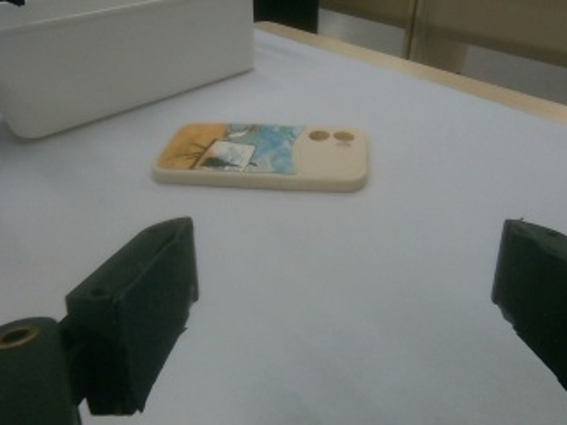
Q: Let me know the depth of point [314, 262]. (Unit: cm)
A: 23.8
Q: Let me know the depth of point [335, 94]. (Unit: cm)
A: 41.8
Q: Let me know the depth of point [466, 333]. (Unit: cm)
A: 19.6
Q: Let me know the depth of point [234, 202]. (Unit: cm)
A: 28.5
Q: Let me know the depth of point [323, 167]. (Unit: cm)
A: 29.4
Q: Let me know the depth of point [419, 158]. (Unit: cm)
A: 31.8
